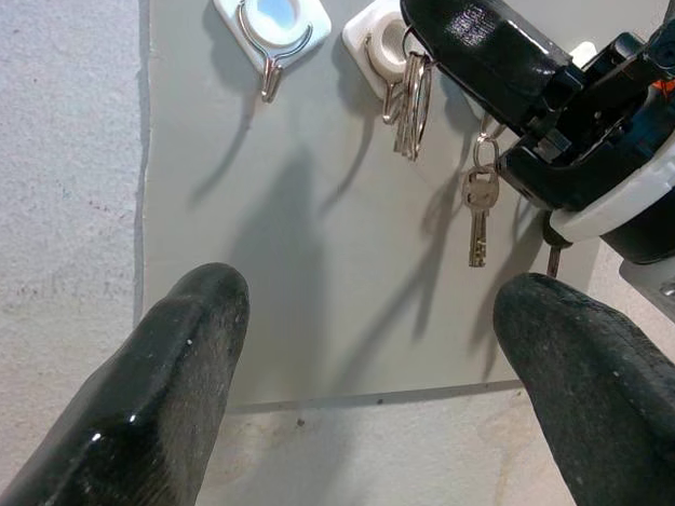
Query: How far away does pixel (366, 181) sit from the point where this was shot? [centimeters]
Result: 23.2 cm, roughly.
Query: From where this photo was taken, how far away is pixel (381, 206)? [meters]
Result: It's about 0.239 m away.
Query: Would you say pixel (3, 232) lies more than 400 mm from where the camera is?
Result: No
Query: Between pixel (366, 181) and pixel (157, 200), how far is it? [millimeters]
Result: Straight line: 104 mm.
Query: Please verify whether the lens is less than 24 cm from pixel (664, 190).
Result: Yes
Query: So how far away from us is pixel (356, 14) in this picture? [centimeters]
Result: Somewhere near 20.9 cm.
